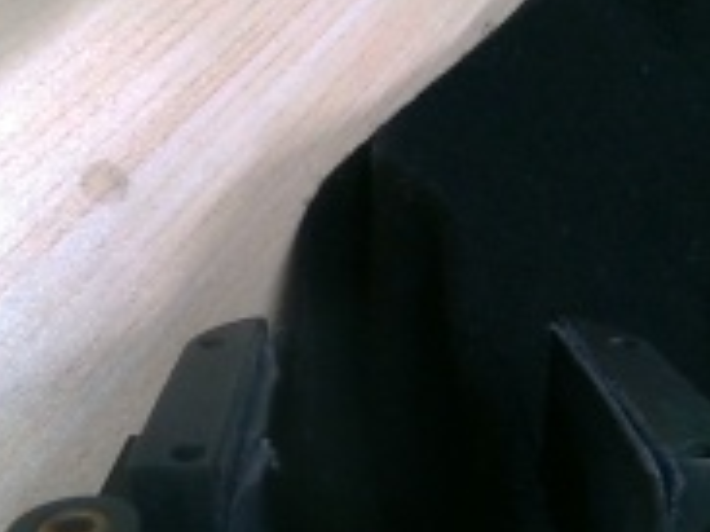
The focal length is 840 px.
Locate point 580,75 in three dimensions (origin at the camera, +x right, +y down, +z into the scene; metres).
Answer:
(0.040, -0.034, 0.155)

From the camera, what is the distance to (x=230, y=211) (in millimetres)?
118

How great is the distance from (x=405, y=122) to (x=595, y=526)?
0.071 meters

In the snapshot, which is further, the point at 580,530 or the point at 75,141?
the point at 75,141

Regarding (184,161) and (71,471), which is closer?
(71,471)

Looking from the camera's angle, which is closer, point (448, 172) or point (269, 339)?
point (269, 339)

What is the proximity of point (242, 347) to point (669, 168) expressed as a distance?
0.336 feet

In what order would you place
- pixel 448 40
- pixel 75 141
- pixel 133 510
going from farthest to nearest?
pixel 448 40, pixel 75 141, pixel 133 510

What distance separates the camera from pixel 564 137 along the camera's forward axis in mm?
143

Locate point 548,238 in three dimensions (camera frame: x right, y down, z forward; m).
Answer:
(0.029, -0.004, 0.127)

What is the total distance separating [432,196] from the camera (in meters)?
0.112

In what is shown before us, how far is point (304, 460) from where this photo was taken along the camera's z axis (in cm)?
9.4

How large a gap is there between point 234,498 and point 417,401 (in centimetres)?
3.8

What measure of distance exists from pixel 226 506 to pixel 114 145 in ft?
0.204

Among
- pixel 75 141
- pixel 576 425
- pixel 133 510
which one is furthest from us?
pixel 75 141

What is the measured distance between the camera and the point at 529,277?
11.9cm

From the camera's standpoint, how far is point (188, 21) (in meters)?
0.126

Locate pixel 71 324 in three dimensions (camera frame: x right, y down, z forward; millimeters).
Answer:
(-35, 7, 102)

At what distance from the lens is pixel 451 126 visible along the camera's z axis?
130mm

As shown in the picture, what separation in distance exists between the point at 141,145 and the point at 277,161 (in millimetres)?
20

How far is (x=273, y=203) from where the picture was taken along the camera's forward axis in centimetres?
12.1

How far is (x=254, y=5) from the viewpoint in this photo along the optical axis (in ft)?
0.436

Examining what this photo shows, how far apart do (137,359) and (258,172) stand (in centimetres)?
3.4
